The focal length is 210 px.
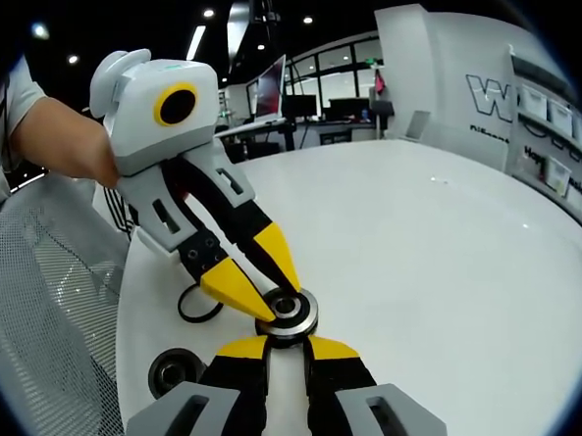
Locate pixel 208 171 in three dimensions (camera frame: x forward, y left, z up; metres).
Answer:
(0.125, 0.053, 0.031)

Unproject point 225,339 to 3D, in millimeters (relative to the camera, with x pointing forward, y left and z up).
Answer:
(122, 46, -84)

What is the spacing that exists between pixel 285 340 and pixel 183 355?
0.065 m

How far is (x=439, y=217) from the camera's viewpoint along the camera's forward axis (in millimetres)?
243

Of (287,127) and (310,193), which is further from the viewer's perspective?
(287,127)

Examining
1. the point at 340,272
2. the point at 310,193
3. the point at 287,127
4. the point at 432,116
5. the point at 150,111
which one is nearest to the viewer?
the point at 150,111

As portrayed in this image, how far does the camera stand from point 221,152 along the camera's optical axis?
134mm

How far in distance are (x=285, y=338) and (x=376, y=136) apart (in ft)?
8.307

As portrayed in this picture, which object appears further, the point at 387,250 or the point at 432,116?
the point at 432,116

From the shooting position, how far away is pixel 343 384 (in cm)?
5.6

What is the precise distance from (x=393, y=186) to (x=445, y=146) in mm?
1910

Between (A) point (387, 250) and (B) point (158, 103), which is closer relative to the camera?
(B) point (158, 103)

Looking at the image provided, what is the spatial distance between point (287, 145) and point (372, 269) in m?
0.724

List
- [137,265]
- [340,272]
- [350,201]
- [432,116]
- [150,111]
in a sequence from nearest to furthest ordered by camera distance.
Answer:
[150,111] < [340,272] < [137,265] < [350,201] < [432,116]

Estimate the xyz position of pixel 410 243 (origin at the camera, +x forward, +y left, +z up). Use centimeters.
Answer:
(19.9, -13.1, -2.6)

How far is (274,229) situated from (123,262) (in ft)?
0.898

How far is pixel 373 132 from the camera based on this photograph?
216.1 centimetres

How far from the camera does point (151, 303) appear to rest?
150 mm

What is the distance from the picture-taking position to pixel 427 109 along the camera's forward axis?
159.7cm

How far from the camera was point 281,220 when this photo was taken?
10.42 inches

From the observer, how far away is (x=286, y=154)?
0.658 m

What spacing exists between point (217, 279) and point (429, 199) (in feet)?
1.118

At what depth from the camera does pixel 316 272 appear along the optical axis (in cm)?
17.6
